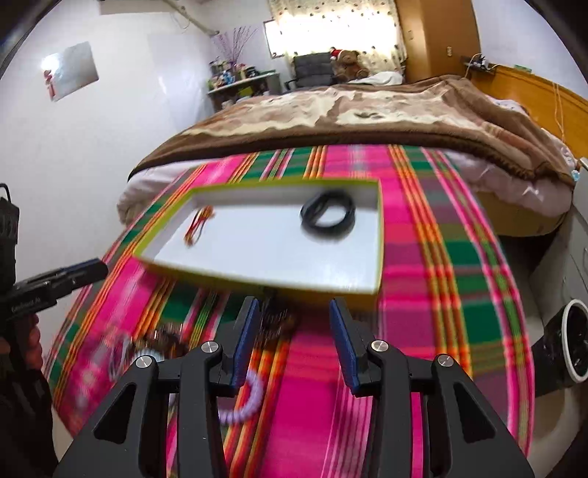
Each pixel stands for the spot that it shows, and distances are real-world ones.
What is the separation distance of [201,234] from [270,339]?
0.595 ft

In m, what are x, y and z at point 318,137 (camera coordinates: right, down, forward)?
(0.065, -0.275, 0.519)

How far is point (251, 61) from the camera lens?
1.996m

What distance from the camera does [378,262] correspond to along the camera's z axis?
0.551 ft

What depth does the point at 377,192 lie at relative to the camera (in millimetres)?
243

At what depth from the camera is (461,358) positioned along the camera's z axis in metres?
0.119

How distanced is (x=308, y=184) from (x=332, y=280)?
13.1cm

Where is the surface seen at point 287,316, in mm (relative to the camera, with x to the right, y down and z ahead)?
(-4, 52, 164)

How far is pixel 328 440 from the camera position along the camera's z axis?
0.105 meters

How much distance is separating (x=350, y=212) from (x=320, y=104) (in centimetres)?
104.3

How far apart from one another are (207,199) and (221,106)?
2.498 metres

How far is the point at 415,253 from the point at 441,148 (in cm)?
40.8

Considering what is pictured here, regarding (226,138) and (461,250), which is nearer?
(461,250)

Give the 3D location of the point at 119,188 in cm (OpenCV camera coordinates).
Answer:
(-120.6, -40.9, 120.6)

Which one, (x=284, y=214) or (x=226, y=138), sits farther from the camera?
(x=226, y=138)

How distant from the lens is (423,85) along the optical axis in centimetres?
117.7

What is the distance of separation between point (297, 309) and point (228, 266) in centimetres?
9.4

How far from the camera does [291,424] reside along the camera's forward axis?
0.118m

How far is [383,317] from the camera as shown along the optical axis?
0.533 ft

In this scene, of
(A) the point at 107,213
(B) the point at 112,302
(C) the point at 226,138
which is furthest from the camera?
(A) the point at 107,213

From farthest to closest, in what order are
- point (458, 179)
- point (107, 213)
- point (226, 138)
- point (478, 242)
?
point (107, 213)
point (226, 138)
point (458, 179)
point (478, 242)

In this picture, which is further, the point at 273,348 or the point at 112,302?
the point at 112,302

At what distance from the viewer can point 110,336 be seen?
0.621 feet
